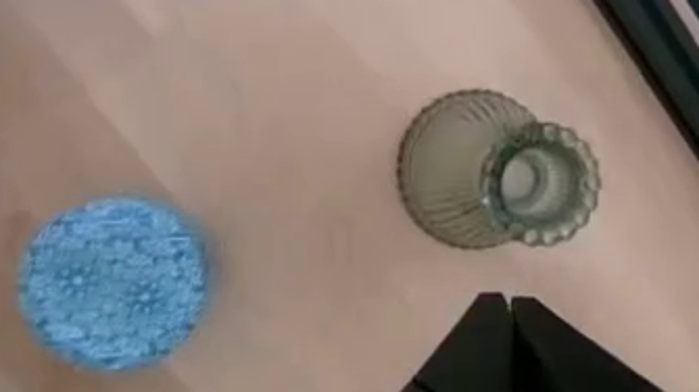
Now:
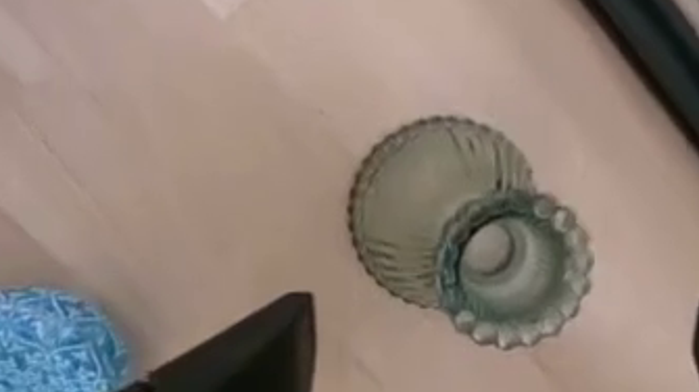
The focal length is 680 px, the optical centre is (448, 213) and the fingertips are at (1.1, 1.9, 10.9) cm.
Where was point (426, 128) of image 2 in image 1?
[466, 97]
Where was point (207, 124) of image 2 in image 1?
[289, 80]
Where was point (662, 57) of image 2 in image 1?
[660, 52]
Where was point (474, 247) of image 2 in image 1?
[507, 181]
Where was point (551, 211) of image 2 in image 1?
[563, 133]
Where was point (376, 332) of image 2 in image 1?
[416, 269]
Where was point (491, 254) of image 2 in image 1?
[521, 186]
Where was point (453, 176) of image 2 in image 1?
[486, 132]
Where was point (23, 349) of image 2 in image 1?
[141, 236]
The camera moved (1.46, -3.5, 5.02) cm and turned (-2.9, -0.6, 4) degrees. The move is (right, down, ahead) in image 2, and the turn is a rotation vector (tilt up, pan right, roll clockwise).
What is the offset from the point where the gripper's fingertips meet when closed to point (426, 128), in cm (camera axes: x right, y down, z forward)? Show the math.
Same point in image 1: (466, 97)
Lens distortion: small
Corrected for the turn = (466, 97) rotated by (2.9, 0.6, -4) degrees = (464, 60)
Shift in y = 60 − 128 = -68 px
Pixels from centre = 60 − 213 = -153 px
Depth = (focal length × move down − pixels from centre × move ahead) ÷ shift = (680 × (-3.5) − (-153) × 5.02) ÷ (-68) = (-2380 − (-768.06)) ÷ (-68) = -1611.94 ÷ (-68) = 23.7 cm
Right of the camera = (x − centre x) × depth ÷ focal length = (426 − 448) × 23.7 ÷ 680 = -0.8 cm
Down from the camera = (y − centre y) × depth ÷ focal length = (128 − 213) × 23.7 ÷ 680 = -3.0 cm
Offset = (right, down, depth) − fingertips = (-0.8, -3.0, 23.7) − (1.1, 1.9, 10.9) = (-1.9, -4.9, 12.8) cm
If I closed now, would that point be between the fingertips? no
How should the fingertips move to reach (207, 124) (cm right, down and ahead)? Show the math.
Same point in image 1: (289, 80)
Lens distortion: small
Corrected for the turn = (289, 80) rotated by (2.9, 0.6, -4) degrees = (285, 56)
Shift in x = 285 − 207 = 78 px
Pixels from centre = 285 − 448 = -163 px
Depth = (focal length × move right − pixels from centre × move ahead) ÷ shift = (680 × 1.46 − (-163) × 5.02) ÷ 78 = (992.8 − (-818.26)) ÷ 78 = 1811.06 ÷ 78 = 23.2 cm
Right of the camera = (x − centre x) × depth ÷ focal length = (207 − 448) × 23.2 ÷ 680 = -8.2 cm
Down from the camera = (y − centre y) × depth ÷ focal length = (124 − 213) × 23.2 ÷ 680 = -3.0 cm
Offset = (right, down, depth) − fingertips = (-8.2, -3.0, 23.2) − (1.1, 1.9, 10.9) = (-9.3, -4.9, 12.3) cm
If I closed now, would that point be between the fingertips? no
